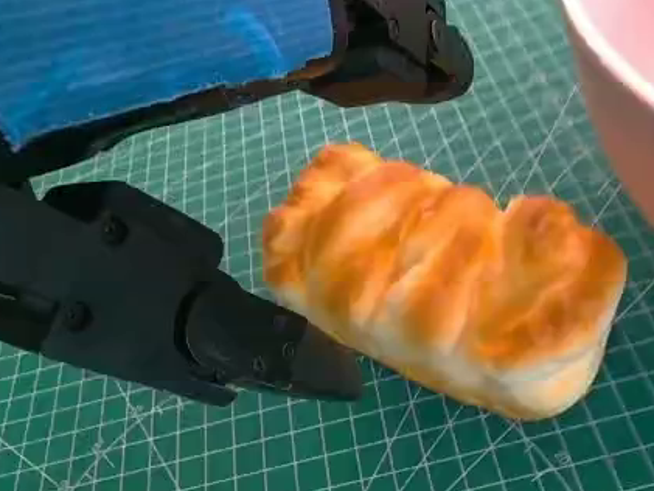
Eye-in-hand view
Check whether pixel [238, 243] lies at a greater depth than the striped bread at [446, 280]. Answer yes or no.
Yes
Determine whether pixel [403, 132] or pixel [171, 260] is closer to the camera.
Pixel [171, 260]
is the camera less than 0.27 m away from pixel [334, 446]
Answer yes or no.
Yes
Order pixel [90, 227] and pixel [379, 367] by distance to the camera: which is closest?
Pixel [90, 227]
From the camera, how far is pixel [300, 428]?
0.193 m
